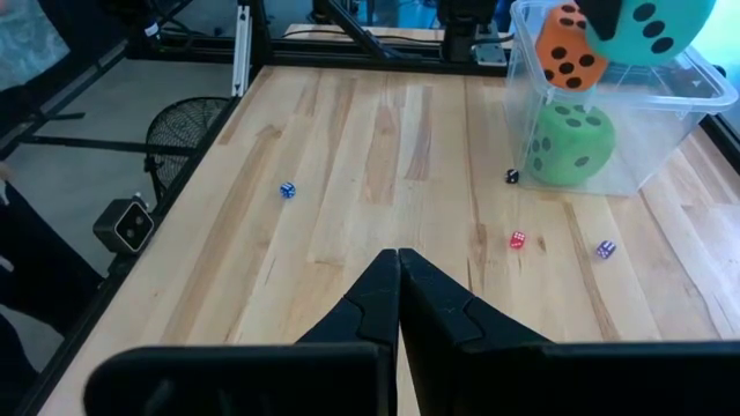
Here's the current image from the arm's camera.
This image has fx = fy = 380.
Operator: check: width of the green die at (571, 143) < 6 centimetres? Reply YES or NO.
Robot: NO.
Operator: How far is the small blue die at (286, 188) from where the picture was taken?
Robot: 475 millimetres.
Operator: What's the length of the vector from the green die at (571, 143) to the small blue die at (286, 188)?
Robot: 337 millimetres.
